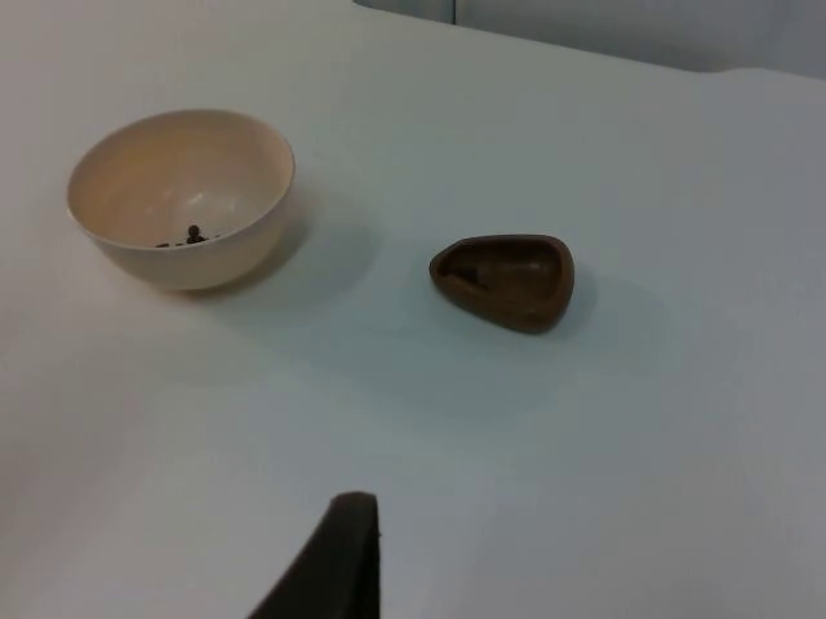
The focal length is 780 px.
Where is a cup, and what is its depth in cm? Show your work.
Pixel: (502, 280)
Opposite edges: (434, 284), (573, 284)
Apparent size = 573 - 434 = 139 px
Physical size ≈ 8.9 cm
Distance = focal length × physical size / apparent size = 780 × 8.9 / 139 = 49.9 cm
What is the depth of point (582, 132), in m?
0.644
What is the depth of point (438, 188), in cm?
60.3
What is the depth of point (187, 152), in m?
0.572
